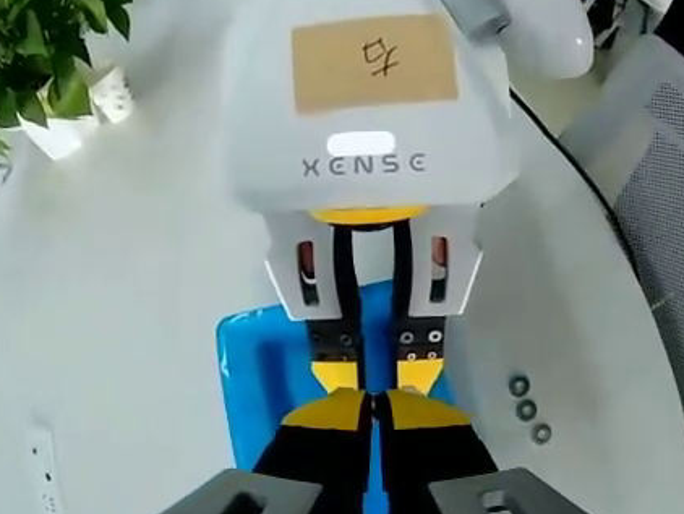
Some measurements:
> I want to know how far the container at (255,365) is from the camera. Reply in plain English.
0.220 metres.
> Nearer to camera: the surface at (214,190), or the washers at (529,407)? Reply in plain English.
I'd say the washers at (529,407).
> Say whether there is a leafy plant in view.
Yes, there is a leafy plant in view.
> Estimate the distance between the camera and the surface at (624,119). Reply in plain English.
0.228 metres, roughly.
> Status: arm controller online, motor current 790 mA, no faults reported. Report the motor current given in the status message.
The motor current is 790 mA.
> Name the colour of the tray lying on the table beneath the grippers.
Blue.
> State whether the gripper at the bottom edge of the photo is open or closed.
Closed, or nearly so.
